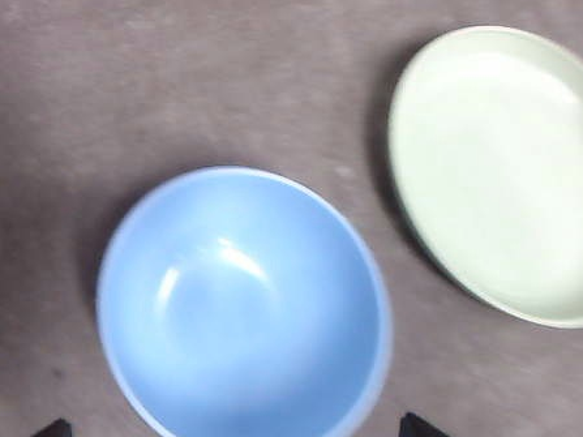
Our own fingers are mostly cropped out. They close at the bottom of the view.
Query: Which is closest to the pincers, the bowl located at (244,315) or the plate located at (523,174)?
Options: the bowl | the plate
Result: the bowl
